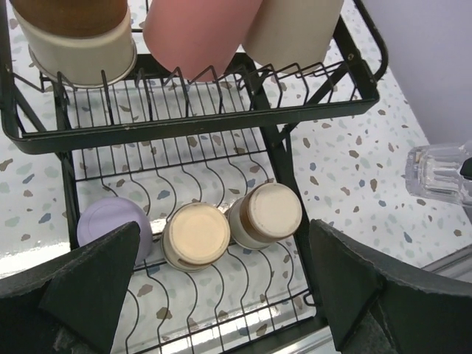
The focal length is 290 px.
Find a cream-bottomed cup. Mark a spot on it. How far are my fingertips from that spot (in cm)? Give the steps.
Where the fingertips would meet: pixel (224, 226), depth ≈ 14.8 cm
Cream-bottomed cup: pixel (195, 235), depth ≈ 29.5 cm
Forward = object depth − fingertip depth = 29.5 − 14.8 = 14.7 cm
Right of the fingertips ≈ -3.8 cm
Down from the fingertips ≈ 3.3 cm
Distance = √(forward² + right² + down²) = √(14.7² + (-3.8)² + 3.3²) = 15.5 cm
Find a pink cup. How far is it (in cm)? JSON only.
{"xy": [192, 36], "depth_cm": 20.9}
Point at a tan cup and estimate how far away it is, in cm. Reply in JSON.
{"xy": [290, 32], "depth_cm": 23.4}
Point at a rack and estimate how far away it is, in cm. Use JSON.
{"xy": [138, 158], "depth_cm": 41.7}
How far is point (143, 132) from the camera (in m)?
0.17
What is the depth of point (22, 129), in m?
0.15
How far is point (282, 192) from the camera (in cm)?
34.0
